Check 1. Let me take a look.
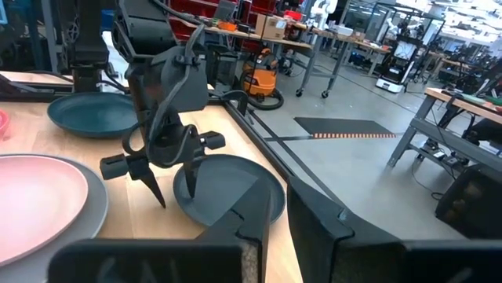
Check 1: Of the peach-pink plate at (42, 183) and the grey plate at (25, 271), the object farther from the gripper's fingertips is the peach-pink plate.
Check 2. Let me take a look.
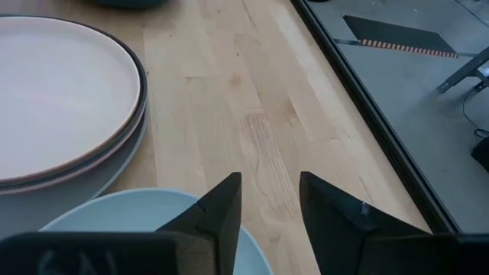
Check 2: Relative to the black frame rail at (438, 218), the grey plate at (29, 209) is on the left in the image.
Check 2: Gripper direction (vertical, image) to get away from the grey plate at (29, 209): up.
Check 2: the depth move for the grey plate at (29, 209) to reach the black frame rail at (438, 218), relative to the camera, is farther
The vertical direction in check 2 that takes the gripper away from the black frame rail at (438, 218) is up.
